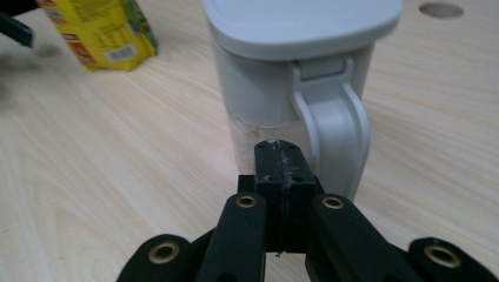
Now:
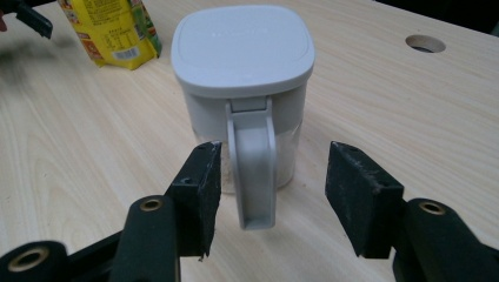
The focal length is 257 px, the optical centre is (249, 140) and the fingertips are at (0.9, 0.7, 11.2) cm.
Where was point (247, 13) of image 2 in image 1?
out of view
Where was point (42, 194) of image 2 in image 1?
[48, 222]
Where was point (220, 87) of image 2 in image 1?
[292, 42]
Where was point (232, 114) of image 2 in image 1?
[302, 83]
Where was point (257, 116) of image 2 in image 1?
[329, 84]
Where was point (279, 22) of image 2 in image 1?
out of view
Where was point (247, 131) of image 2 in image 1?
[320, 105]
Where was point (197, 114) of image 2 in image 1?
[240, 94]
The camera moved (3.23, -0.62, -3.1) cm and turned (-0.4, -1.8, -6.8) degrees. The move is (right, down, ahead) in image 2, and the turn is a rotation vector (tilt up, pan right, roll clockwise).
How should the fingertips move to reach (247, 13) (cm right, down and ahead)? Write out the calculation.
Same point in image 1: out of view, so can't triangulate
Depth by eye ~ 16.6 cm
Right of the camera = (x - centre x) * depth / focal length = (247 - 249) * 16.6 / 257 = -0.1 cm
Down from the camera = (y - centre y) * depth / focal length = (13 - 140) * 16.6 / 257 = -8.2 cm
From the fingertips = (right, down, depth) - fingertips = (-0.1, -8.2, 16.6) - (0.9, 0.7, 11.2) = (-1.0, -8.9, 5.4) cm
Is that point where the fingertips would close? no
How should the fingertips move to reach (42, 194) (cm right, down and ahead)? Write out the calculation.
Same point in image 1: (48, 222)
Lens distortion: small
With the camera's turn undone = (48, 222) rotated by (0.4, 1.8, 6.8) degrees = (53, 195)
Parallax in x = 53 - 42 = 11 px
Pixels from centre = 53 - 249 = -196 px
Depth = (focal length * move right - pixels from centre * move ahead) / parallax = (257 * 3.23 - (-196) * (-3.1)) / 11 = (830.11 - 607.6) / 11 = 222.51 / 11 = 20.2 cm
Right of the camera = (x - centre x) * depth / focal length = (42 - 249) * 20.2 / 257 = -16.3 cm
Down from the camera = (y - centre y) * depth / focal length = (194 - 140) * 20.2 / 257 = 4.2 cm
From the fingertips = (right, down, depth) - fingertips = (-16.3, 4.2, 20.2) - (0.9, 0.7, 11.2) = (-17.2, 3.5, 9.0) cm
Is that point where the fingertips would close? no
